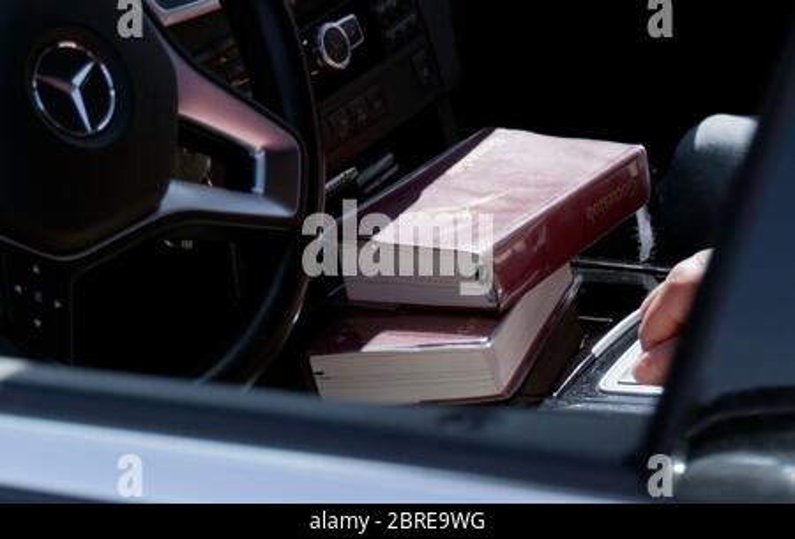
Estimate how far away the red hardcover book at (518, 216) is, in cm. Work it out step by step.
Endpoints: (365, 303), (618, 142)
Actual span ≈ 20.5 cm
Span in the image = √((618 - 365)² + (303 - 142)²) = 300 px
Focal length ≈ 3400 px
Distance from the camera = focal length · actual span / span in the image = 3400 · 20.5 / 300 = 232.3 cm
